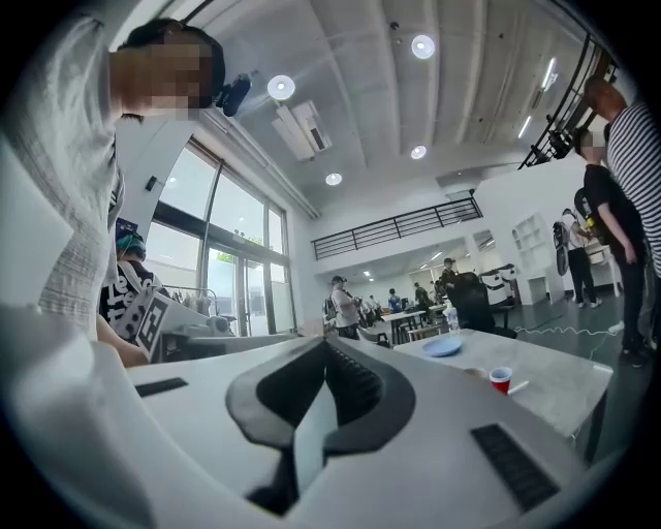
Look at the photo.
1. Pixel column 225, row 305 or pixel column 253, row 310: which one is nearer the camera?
pixel column 225, row 305
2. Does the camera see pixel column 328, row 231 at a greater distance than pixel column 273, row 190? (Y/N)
Y
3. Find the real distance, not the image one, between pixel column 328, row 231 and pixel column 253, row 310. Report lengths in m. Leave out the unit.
3.8
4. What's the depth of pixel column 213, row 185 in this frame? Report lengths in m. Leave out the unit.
2.5
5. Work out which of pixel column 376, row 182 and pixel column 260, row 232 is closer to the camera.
pixel column 260, row 232
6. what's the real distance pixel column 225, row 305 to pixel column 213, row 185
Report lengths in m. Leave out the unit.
2.3
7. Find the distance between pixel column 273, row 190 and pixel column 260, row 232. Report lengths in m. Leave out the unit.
1.3
